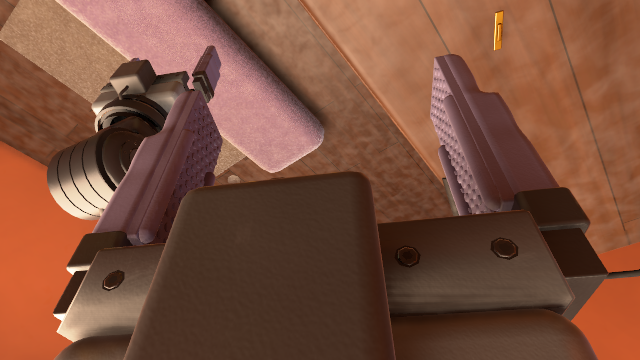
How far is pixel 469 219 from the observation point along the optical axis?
7.3 centimetres

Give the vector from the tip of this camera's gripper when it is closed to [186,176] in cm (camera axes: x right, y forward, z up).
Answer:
(-4.8, -2.5, -3.2)

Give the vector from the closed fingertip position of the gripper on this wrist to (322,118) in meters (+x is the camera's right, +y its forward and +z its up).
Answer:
(0.011, 1.303, 0.216)

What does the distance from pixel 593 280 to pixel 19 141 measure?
2018 mm

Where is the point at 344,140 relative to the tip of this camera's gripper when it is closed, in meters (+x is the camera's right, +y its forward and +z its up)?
(0.105, 1.382, 0.136)

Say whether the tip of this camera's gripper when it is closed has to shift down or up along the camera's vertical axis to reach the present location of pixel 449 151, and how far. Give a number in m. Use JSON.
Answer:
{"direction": "down", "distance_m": 0.023}

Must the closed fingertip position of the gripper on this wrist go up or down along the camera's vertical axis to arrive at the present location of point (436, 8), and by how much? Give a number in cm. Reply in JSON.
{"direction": "up", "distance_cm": 17.3}

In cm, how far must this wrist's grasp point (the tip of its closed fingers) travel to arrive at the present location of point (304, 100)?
127.7

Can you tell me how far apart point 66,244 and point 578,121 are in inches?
73.34

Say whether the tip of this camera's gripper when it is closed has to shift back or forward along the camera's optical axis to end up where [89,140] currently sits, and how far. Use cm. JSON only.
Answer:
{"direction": "forward", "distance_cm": 14.0}

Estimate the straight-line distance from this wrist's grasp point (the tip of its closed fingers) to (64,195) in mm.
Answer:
256

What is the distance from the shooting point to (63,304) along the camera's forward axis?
0.086 metres

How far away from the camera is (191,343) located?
0.041m

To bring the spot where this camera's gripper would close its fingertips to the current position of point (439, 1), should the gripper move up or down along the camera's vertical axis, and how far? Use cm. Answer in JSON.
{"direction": "up", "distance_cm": 17.8}

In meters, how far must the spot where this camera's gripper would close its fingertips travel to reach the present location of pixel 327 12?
0.328

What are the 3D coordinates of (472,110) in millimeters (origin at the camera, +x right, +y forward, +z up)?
(48, 112, 22)

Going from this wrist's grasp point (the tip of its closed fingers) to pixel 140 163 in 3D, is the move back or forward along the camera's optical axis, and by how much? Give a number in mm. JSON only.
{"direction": "back", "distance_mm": 35}

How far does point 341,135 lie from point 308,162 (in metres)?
0.210

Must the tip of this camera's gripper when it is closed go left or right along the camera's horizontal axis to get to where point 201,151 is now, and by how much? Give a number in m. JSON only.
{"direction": "left", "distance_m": 0.047}

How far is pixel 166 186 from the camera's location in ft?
0.366
